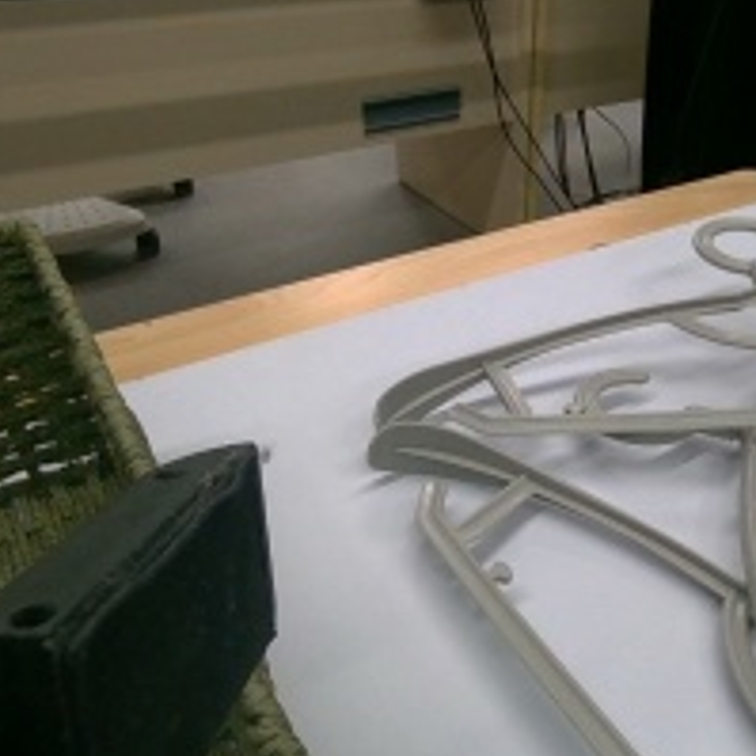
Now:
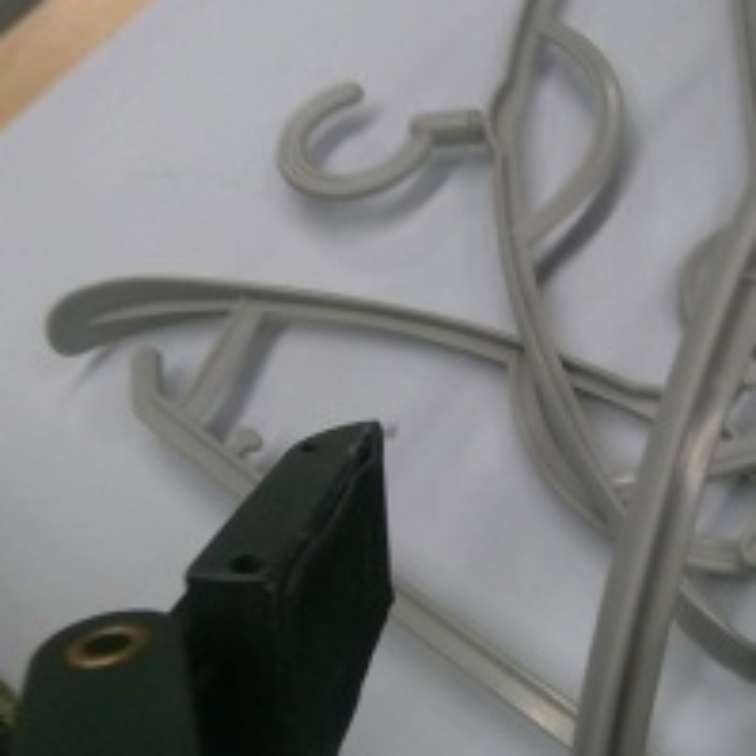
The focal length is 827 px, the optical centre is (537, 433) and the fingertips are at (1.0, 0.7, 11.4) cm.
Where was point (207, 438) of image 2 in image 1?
[470, 558]
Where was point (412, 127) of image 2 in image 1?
[686, 408]
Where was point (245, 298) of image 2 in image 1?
[524, 476]
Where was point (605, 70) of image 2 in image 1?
out of view
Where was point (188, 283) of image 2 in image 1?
[484, 448]
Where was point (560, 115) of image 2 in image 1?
out of view
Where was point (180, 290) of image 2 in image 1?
[476, 453]
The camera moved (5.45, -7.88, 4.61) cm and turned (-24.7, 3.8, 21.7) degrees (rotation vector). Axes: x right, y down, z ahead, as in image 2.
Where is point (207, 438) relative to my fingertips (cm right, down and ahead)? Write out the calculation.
Same point in image 1: (470, 558)
Lens distortion: small
Without the rotation = (470, 558) rotated by (24.7, -3.8, -21.7) degrees = (396, 230)
Disparity in y = 230 - 438 = -208 px
Pixels from centre = 230 - 433 = -203 px
Depth = (focal length × move down - pixels from centre × move ahead) / disparity = (827 × (-7.88) - (-203) × 4.61) / (-208) = (-6516.76 - (-935.83)) / (-208) = -5580.93 / (-208) = 26.8 cm
Right of the camera = (x - centre x) × depth / focal length = (207 - 537) × 26.8 / 827 = -10.7 cm
Down from the camera = (y - centre y) × depth / focal length = (438 - 433) × 26.8 / 827 = 0.2 cm
Offset = (right, down, depth) - fingertips = (-10.7, 0.2, 26.8) - (1.0, 0.7, 11.4) = (-11.7, -0.5, 15.4) cm
Would closing now pinch that exact spot? no
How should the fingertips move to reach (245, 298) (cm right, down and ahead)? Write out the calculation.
Same point in image 1: (524, 476)
Lens distortion: small
Without the rotation = (524, 476) rotated by (24.7, -3.8, -21.7) degrees = (414, 125)
Disparity in y = 125 - 298 = -173 px
Pixels from centre = 125 - 433 = -308 px
Depth = (focal length × move down - pixels from centre × move ahead) / disparity = (827 × (-7.88) - (-308) × 4.61) / (-173) = (-6516.76 - (-1419.88)) / (-173) = -5096.88 / (-173) = 29.5 cm
Right of the camera = (x - centre x) × depth / focal length = (245 - 537) × 29.5 / 827 = -10.4 cm
Down from the camera = (y - centre y) × depth / focal length = (298 - 433) × 29.5 / 827 = -4.8 cm
Offset = (right, down, depth) - fingertips = (-10.4, -4.8, 29.5) - (1.0, 0.7, 11.4) = (-11.4, -5.5, 18.1) cm
Would closing now pinch that exact spot? no
